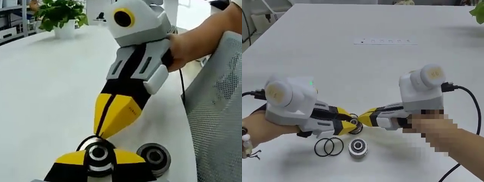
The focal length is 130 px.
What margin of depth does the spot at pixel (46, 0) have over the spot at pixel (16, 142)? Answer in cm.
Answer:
45.1cm
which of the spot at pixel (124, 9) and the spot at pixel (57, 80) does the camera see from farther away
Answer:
The spot at pixel (57, 80)
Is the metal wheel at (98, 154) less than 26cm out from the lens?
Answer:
Yes
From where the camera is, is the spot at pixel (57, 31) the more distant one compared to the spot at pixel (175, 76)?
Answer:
Yes
